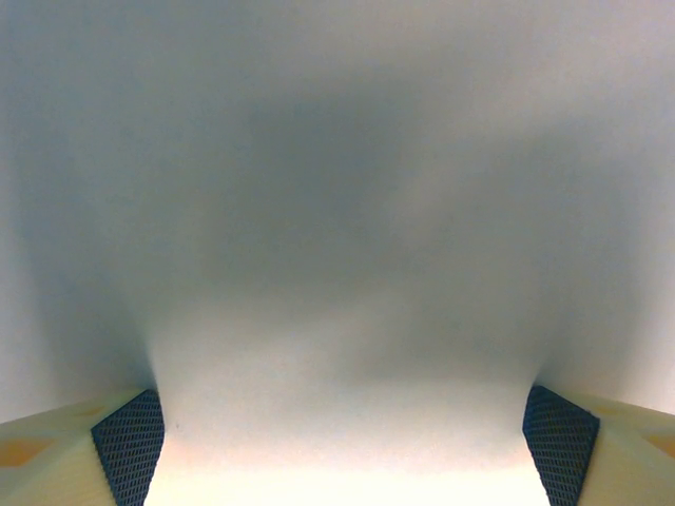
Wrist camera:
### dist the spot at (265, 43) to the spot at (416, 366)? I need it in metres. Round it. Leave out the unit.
0.07

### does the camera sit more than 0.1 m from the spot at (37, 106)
no

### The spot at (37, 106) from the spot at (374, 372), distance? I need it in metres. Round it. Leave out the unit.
0.08

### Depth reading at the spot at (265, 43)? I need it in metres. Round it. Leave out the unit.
0.07

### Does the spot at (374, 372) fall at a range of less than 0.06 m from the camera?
no

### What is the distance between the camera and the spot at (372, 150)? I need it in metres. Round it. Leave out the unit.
0.07

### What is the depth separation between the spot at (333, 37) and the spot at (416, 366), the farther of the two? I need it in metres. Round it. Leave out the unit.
0.02

